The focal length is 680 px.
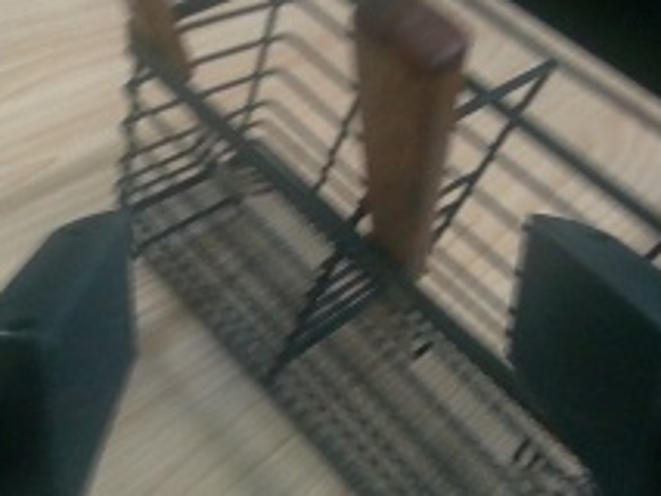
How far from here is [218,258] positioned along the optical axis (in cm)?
30.5

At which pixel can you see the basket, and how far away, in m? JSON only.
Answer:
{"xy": [383, 392], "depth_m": 0.286}

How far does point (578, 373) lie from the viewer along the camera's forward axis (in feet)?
0.29

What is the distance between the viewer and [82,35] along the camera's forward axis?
38.0 centimetres

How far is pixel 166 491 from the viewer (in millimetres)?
237

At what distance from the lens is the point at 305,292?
1.009 feet

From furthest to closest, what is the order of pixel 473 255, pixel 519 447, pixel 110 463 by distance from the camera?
pixel 473 255 > pixel 519 447 > pixel 110 463

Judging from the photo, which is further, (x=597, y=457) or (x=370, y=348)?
(x=370, y=348)

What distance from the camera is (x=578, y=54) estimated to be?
0.53 meters

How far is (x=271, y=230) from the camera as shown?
1.060ft

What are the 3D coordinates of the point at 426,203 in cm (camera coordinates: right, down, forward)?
(2.1, -1.0, 15.1)

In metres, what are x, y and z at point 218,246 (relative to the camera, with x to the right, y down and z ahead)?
(-0.052, -0.001, 0.309)

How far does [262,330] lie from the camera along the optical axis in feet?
0.95

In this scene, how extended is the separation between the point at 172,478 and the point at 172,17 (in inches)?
6.26

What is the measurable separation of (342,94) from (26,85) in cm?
18.0

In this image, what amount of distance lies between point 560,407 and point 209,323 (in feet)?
0.69

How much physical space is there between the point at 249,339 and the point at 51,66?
197 millimetres

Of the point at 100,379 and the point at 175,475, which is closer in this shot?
the point at 100,379
